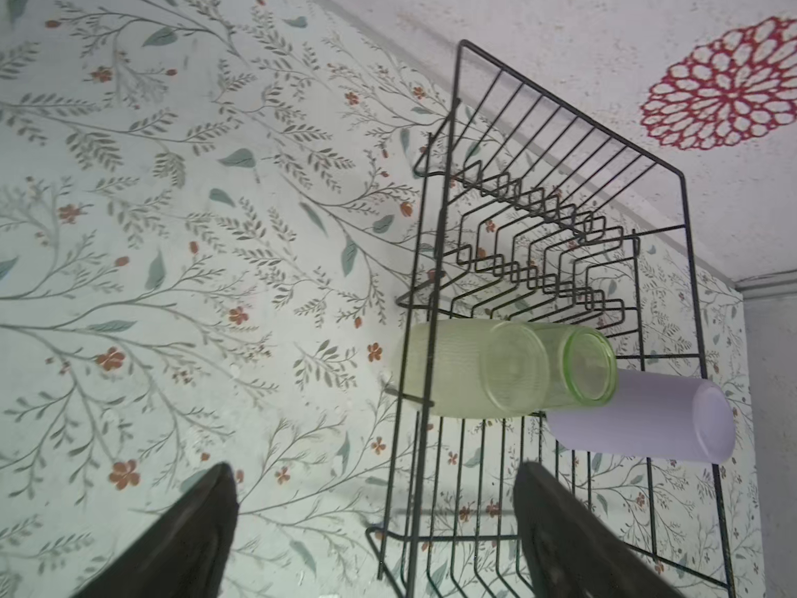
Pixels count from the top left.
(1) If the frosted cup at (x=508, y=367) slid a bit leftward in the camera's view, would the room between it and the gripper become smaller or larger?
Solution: smaller
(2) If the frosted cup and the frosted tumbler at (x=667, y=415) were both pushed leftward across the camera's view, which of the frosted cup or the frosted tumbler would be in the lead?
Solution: the frosted cup
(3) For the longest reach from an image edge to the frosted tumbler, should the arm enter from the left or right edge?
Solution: left
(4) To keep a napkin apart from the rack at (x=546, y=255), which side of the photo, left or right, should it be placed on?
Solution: left
